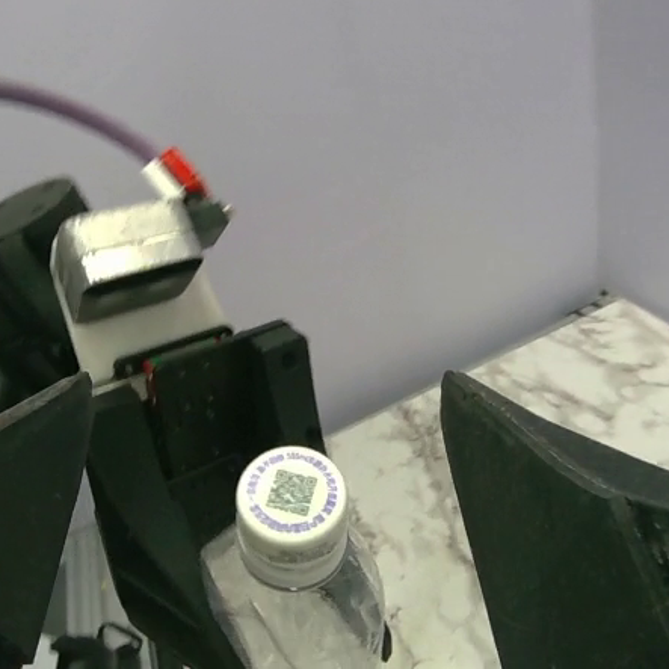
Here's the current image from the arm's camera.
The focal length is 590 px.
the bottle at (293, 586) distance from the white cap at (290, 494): 2.7 cm
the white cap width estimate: 2.8 cm
